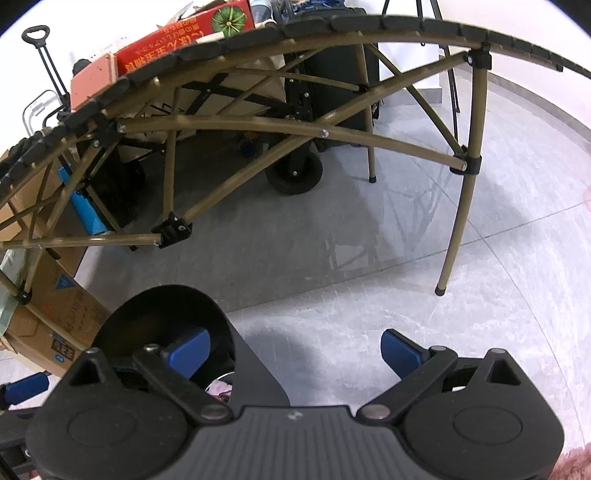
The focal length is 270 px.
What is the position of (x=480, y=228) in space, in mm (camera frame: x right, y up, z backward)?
(486, 101, -608)

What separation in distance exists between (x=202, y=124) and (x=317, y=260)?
46.6cm

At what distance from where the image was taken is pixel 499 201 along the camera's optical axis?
0.651m

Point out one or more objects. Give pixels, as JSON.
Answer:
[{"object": "red printed box", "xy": [185, 41]}]

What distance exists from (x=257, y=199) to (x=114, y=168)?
1.550 ft

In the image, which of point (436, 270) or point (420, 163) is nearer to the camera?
point (436, 270)

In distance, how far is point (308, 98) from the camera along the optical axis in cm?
62.1

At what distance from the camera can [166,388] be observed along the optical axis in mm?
62

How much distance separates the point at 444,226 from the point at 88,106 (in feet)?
2.407

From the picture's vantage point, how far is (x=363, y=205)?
0.736 m

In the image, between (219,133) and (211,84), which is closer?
(211,84)

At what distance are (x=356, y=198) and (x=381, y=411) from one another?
0.758 m

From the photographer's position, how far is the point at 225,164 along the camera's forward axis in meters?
1.051

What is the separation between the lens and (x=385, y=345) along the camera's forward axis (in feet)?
0.419

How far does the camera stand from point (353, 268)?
61.2cm

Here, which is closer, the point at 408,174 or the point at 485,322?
the point at 485,322

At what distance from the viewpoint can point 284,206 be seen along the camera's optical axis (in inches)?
31.44

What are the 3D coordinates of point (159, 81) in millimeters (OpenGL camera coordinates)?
(-119, 160, -176)
